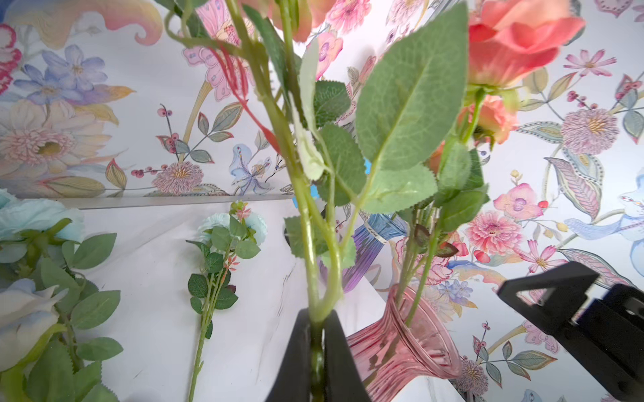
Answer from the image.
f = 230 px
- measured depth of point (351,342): 29.0 centimetres
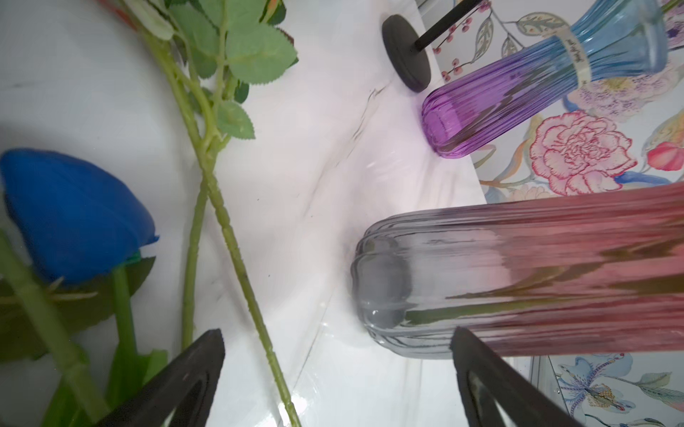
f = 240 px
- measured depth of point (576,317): 11.2 centimetres
